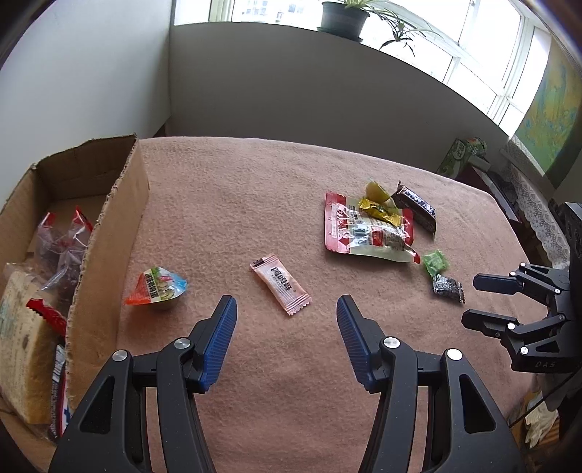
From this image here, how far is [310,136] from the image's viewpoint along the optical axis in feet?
2.289

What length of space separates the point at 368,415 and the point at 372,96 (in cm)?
78.0

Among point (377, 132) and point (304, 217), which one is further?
point (377, 132)

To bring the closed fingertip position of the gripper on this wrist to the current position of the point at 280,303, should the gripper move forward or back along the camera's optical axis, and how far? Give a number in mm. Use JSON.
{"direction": "forward", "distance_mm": 19}

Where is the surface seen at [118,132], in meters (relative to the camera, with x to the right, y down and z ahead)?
(-0.341, -0.220, 0.318)

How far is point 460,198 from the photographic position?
1.012ft

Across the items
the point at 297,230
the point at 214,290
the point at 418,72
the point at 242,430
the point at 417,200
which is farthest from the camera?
the point at 418,72

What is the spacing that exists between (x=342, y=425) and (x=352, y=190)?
0.229 m

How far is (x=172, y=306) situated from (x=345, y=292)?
0.126 metres

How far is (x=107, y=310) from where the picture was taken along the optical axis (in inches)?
3.85

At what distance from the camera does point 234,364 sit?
0.388 feet

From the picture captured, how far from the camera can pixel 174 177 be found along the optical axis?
0.209 meters

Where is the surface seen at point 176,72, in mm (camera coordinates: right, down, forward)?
(-325, -497, 460)

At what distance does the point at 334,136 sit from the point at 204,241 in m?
0.682

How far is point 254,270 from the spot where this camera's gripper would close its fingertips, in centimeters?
4.2

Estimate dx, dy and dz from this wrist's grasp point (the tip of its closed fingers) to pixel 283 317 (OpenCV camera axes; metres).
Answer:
(-0.002, 0.016, 0.014)

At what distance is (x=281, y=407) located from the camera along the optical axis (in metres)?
0.106

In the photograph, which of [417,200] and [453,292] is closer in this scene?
[453,292]

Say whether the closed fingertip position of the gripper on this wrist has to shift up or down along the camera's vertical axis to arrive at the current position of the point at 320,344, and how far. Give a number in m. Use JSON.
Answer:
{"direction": "down", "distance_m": 0.033}

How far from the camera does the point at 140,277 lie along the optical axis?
0.430ft

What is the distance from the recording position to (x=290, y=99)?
586mm

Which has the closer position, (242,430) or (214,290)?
(242,430)

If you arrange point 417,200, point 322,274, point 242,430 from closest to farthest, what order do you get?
point 242,430 < point 322,274 < point 417,200

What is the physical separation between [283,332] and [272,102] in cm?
66.3

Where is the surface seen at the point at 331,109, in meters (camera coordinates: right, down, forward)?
(0.143, -0.421, 0.618)

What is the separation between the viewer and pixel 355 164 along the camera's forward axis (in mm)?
284

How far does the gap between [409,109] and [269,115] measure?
493mm
